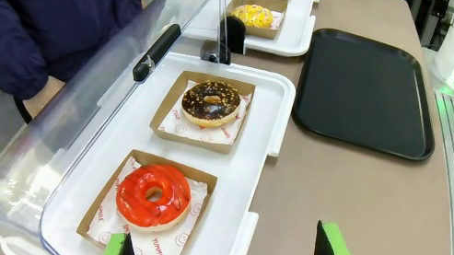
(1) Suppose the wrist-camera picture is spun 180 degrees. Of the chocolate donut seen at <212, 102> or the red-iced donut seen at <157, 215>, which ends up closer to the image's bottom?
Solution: the chocolate donut
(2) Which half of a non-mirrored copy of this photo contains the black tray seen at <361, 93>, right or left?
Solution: right
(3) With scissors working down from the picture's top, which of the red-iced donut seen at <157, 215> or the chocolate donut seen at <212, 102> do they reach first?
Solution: the chocolate donut
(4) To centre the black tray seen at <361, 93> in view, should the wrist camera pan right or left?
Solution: right
